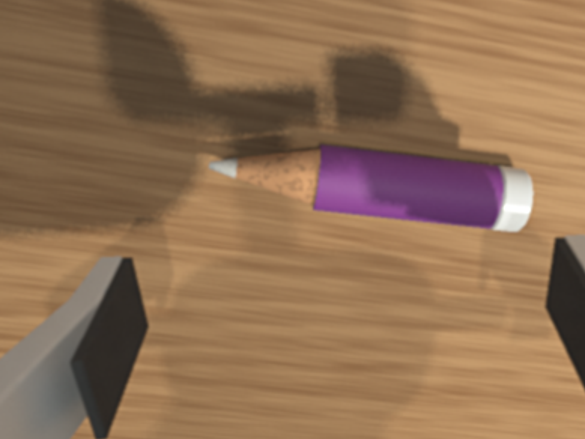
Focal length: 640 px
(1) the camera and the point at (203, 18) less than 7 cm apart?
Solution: No
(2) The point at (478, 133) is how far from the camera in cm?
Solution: 18.1
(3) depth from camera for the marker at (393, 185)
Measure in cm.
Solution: 17.1
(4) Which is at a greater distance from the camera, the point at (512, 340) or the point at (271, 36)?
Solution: point at (512, 340)
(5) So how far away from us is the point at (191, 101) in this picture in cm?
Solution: 17.9
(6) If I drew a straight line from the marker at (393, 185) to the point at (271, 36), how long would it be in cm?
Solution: 5.1
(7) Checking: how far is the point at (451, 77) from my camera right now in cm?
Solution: 17.3
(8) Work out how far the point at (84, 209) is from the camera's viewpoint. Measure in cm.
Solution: 19.8
